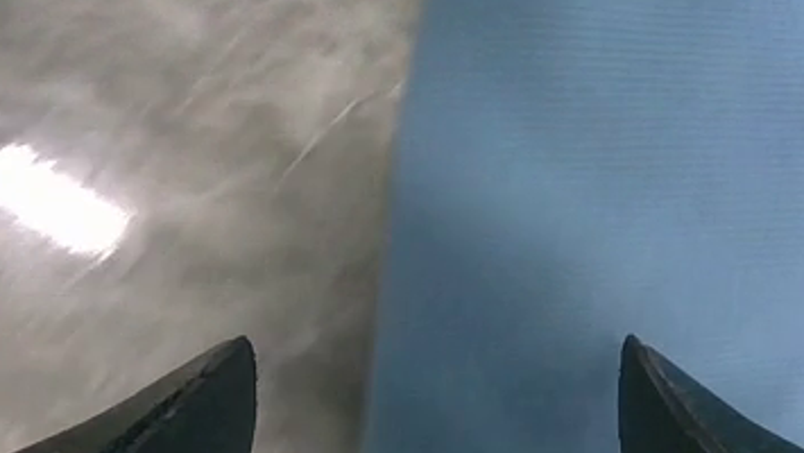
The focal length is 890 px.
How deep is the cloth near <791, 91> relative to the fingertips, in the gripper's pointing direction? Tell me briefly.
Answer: 6.6 cm.
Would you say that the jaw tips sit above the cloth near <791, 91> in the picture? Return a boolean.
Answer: False.
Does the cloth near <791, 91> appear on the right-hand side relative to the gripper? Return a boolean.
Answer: true
